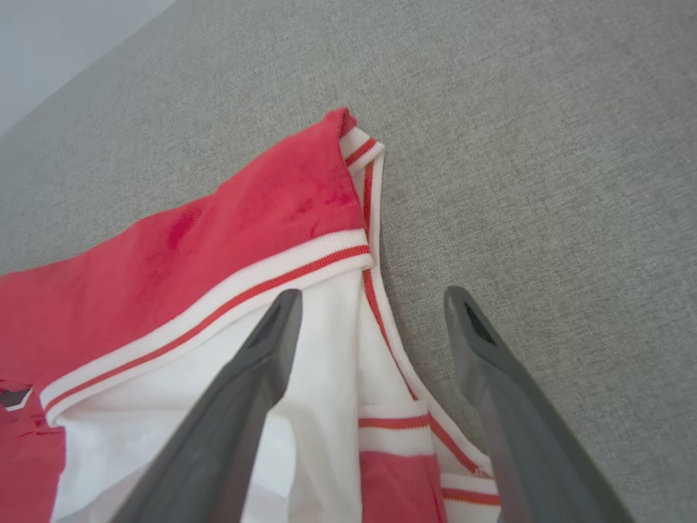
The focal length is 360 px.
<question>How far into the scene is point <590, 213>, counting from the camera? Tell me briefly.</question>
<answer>Point <590, 213> sits 0.122 m from the camera.</answer>
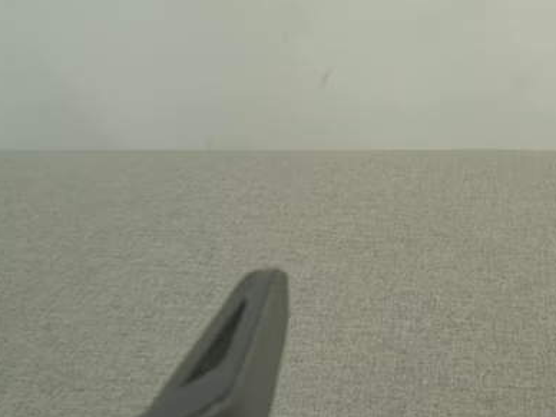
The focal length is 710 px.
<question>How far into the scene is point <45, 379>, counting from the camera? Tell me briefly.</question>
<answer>Point <45, 379> sits 0.303 m from the camera.</answer>
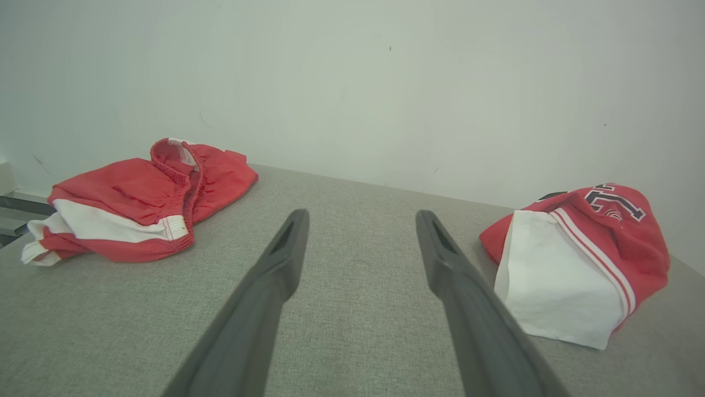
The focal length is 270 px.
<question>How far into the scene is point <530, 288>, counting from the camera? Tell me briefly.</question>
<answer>Point <530, 288> sits 0.244 m from the camera.</answer>
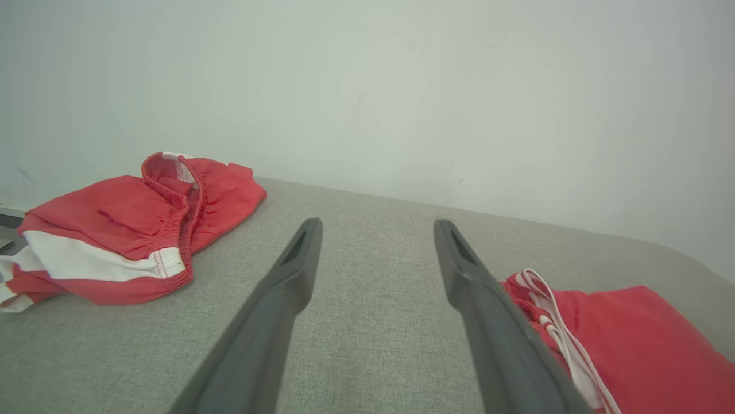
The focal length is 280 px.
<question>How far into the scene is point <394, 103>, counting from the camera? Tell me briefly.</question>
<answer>Point <394, 103> sits 0.584 m from the camera.</answer>
